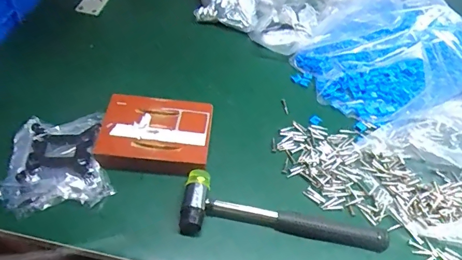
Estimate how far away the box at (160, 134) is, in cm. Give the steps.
Edges: (98, 132), (209, 144)
Physical span ≈ 14.5 cm
Apparent span = √((209 - 98)² + (144 - 132)²) = 112 px
Focal length ≈ 410 px
Distance = focal length × physical span / apparent span = 410 × 14.5 / 112 = 53.1 cm
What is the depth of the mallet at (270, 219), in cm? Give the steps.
Edges: (179, 216), (387, 233)
Physical span ≈ 24.9 cm
Apparent span = √((387 - 179)² + (233 - 216)²) = 209 px
Distance = focal length × physical span / apparent span = 410 × 24.9 / 209 = 48.8 cm
